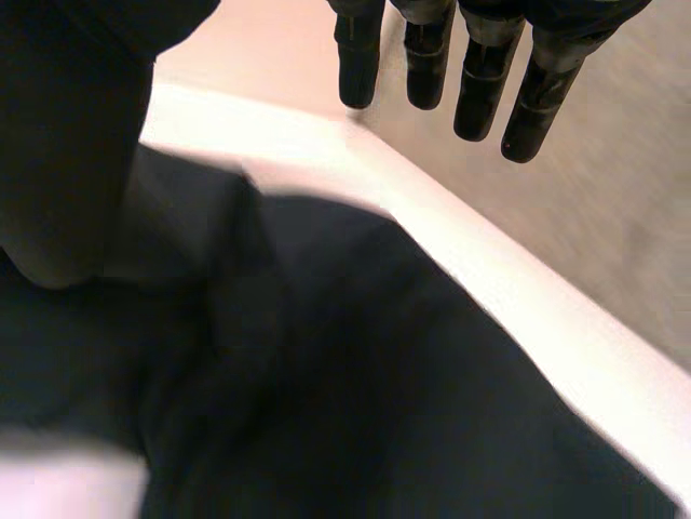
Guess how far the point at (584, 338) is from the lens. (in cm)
approx. 52.9 cm
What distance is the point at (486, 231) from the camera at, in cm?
approx. 68.1 cm
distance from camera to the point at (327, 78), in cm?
approx. 84.5 cm
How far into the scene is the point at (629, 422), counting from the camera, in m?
approx. 0.445 m
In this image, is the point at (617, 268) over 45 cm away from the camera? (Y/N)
Y
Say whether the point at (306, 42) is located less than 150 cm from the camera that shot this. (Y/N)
Y
